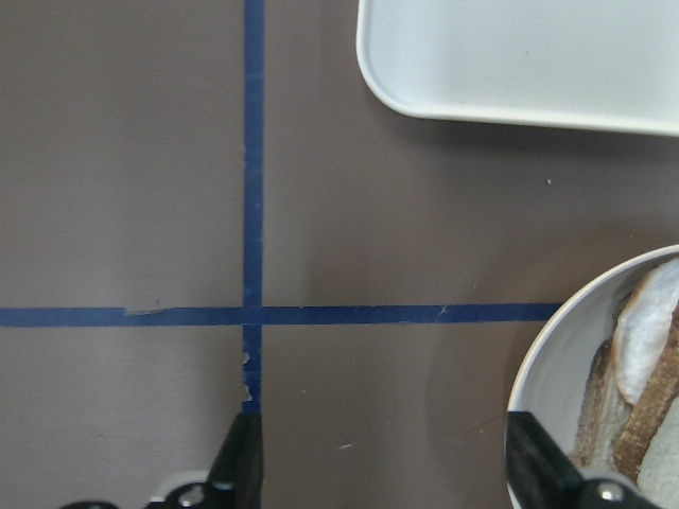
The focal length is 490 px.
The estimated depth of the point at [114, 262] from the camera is 248 mm.
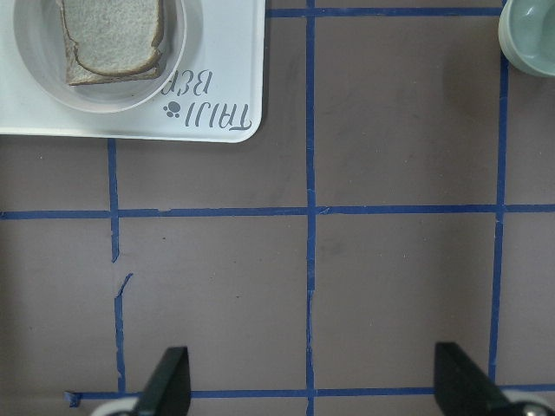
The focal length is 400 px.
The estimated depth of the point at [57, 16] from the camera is 476 mm.
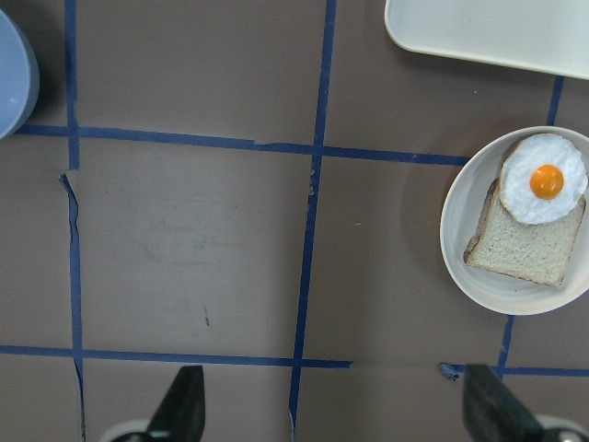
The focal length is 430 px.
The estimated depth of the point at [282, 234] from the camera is 451 mm.
